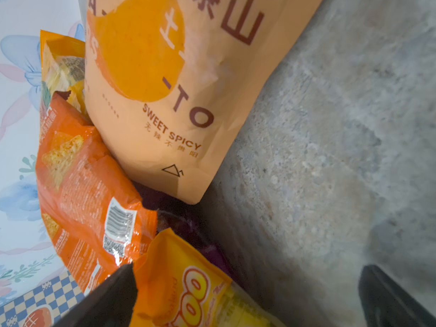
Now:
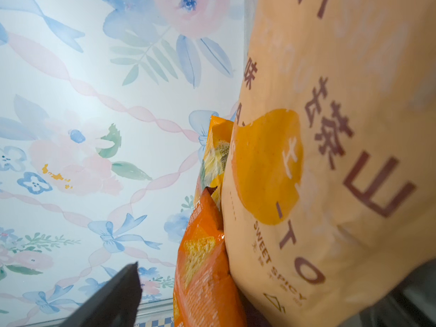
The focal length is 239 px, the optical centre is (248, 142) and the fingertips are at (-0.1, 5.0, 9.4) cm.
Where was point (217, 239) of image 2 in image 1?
[85, 135]
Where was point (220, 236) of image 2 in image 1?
[88, 131]
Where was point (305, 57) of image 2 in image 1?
out of view
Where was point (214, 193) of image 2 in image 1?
[70, 99]
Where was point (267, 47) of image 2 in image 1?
out of view
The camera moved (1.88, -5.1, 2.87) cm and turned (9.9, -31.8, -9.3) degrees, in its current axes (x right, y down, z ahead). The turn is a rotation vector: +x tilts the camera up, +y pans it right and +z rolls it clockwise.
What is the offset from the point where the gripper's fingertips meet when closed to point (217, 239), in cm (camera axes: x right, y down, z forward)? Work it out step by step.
Same point in image 1: (85, 135)
Lens distortion: small, but non-square pixels can throw off triangulation
Estimated depth ≈ 17.9 cm
Right of the camera ≈ -2.3 cm
Down from the camera ≈ 6.8 cm
Offset = (right, down, depth) - fingertips = (-2.3, 6.8, 17.9) - (-0.1, 5.0, 9.4) = (-2.2, 1.8, 8.5) cm
Between the fingers? no
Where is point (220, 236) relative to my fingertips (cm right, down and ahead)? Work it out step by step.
Same point in image 1: (88, 131)
Lens distortion: small, but non-square pixels can throw off triangulation
Estimated depth ≈ 18.0 cm
Right of the camera ≈ -2.1 cm
Down from the camera ≈ 6.6 cm
Offset = (right, down, depth) - fingertips = (-2.1, 6.6, 18.0) - (-0.1, 5.0, 9.4) = (-2.0, 1.6, 8.6) cm
Between the fingers? no
